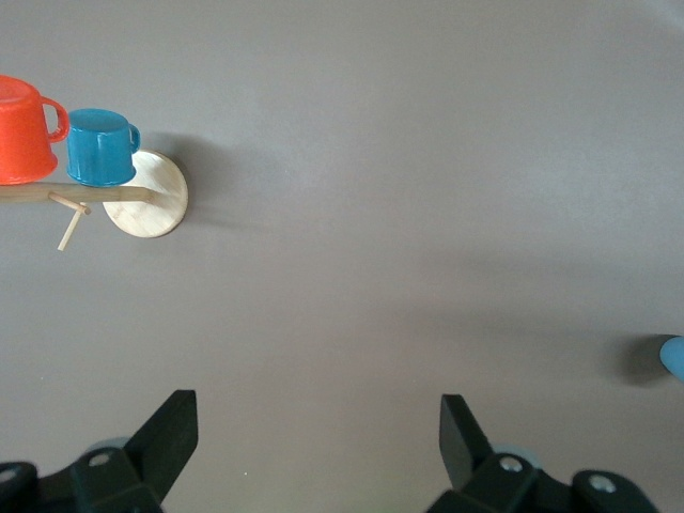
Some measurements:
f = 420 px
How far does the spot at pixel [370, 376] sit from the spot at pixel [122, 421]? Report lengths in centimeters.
About 42.6 cm apart.
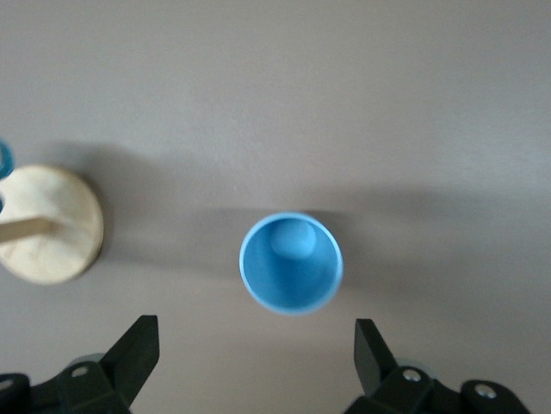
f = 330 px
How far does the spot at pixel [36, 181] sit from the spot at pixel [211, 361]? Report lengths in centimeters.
About 27.4 cm apart.
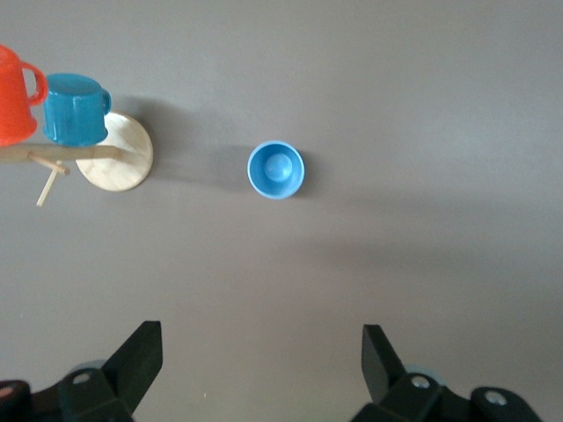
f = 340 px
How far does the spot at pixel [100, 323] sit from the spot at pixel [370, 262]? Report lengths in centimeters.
About 51.3 cm apart.
